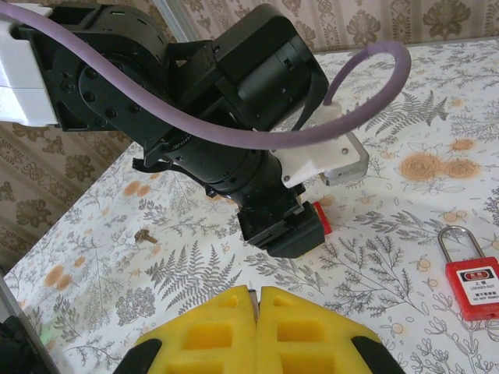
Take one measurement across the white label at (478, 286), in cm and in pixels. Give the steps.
Real span ≈ 3.0 cm
Edge pixels: (476, 268), (481, 304)
Span in pixels = √((481 − 476)² + (304 − 268)²) = 36 px
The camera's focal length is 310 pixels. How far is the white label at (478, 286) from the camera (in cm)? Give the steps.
Depth = focal length × real span / span in pixels = 310 × 3.0 / 36 = 25.8 cm
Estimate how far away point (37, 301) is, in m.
0.504
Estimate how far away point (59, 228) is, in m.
0.626
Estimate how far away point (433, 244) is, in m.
0.305
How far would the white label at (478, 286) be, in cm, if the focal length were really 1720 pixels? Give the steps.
Depth = focal length × real span / span in pixels = 1720 × 3.0 / 36 = 143.3 cm
